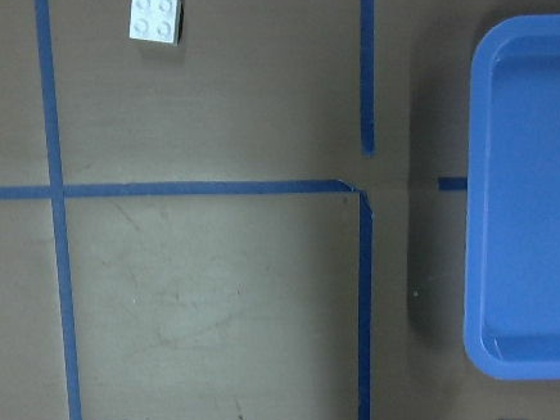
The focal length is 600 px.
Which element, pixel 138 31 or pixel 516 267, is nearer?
pixel 138 31

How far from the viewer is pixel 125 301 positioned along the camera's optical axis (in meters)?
0.478

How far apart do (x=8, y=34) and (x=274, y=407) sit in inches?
14.18

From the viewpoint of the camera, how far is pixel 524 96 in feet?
1.481

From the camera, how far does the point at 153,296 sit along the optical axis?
47.8cm

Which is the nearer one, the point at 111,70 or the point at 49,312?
the point at 111,70

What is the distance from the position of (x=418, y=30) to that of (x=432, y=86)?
1.69 inches

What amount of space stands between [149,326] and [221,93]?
0.196 metres

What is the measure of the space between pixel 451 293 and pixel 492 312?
3.7 cm

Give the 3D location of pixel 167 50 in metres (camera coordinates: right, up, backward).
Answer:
(-0.084, 0.119, -0.446)

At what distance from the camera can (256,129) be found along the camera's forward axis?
1.496 ft

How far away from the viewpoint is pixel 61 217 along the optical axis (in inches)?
18.37

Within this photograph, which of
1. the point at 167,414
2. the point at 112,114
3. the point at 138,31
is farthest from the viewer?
the point at 167,414

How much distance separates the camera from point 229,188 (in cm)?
46.3

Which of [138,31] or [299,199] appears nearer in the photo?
[138,31]

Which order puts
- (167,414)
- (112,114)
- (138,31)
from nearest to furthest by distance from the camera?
(138,31)
(112,114)
(167,414)

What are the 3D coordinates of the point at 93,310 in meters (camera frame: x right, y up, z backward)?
(-0.151, -0.081, -0.479)

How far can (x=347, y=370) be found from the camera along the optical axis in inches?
19.29

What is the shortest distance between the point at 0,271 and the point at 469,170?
37.0 centimetres

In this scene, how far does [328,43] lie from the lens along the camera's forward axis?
445 mm

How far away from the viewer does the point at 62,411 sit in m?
0.494

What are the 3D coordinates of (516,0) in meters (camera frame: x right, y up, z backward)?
(0.174, 0.154, -0.441)

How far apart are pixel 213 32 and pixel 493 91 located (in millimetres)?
214
